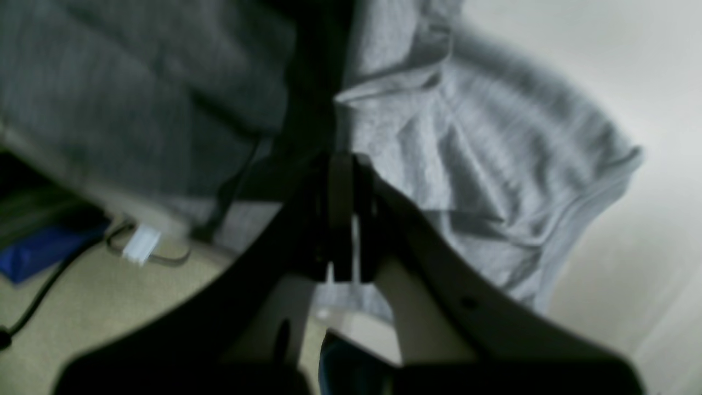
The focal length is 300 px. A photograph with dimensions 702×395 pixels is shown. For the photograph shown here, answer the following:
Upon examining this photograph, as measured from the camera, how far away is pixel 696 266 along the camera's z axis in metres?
0.315

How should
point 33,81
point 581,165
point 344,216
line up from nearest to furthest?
point 344,216 → point 33,81 → point 581,165

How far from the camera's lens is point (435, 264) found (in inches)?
2.66

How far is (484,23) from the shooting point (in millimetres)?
220

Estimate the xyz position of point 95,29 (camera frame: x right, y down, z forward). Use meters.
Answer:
(-0.157, -0.103, 0.181)

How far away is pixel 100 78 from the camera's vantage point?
0.184m

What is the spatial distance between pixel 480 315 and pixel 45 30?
0.268 meters

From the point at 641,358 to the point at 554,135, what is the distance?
0.284 m

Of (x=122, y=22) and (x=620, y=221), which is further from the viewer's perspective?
(x=620, y=221)

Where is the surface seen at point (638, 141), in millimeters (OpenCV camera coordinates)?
(260, -52, 270)

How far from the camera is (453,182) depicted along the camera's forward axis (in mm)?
217

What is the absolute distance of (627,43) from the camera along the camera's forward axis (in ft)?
0.828

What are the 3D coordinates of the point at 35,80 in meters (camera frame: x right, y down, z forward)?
(-0.191, -0.070, 0.177)

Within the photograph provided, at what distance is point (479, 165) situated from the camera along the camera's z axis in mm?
215

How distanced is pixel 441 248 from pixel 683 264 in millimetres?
408

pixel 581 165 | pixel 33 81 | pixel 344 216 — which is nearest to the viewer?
pixel 344 216

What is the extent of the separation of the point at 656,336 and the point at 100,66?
55.6cm

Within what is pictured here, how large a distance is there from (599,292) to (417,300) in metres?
0.323

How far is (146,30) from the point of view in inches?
7.32

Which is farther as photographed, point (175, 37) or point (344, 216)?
point (175, 37)

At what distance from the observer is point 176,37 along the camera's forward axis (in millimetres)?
187

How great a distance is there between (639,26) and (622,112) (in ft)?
0.242
